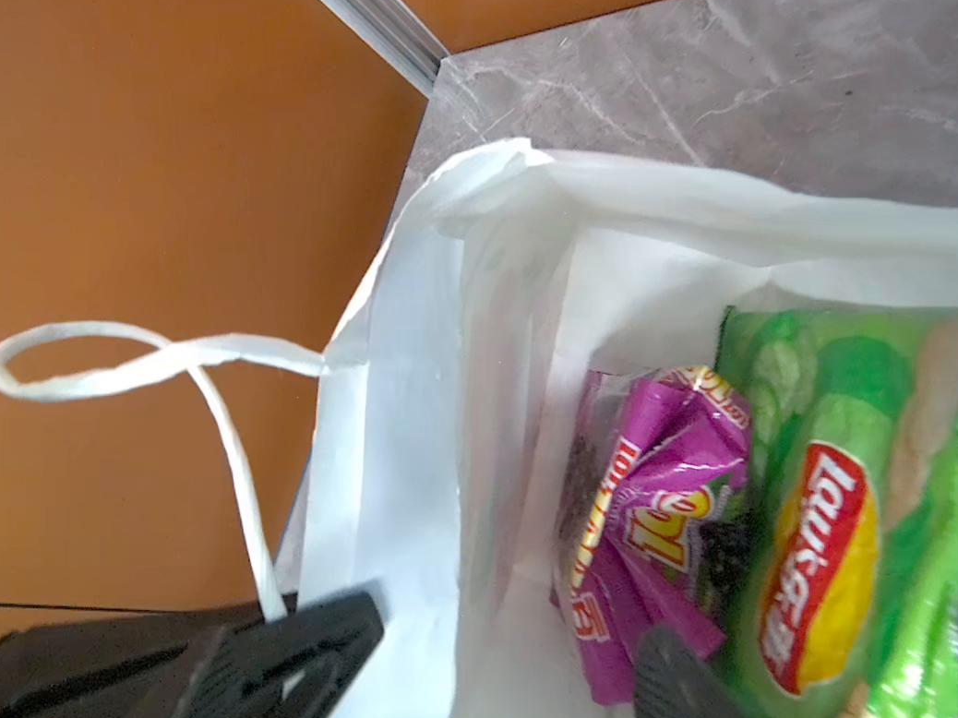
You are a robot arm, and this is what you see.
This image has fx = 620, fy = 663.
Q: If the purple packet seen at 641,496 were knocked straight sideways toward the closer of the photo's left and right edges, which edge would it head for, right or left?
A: right
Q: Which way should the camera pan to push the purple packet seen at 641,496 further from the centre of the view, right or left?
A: left
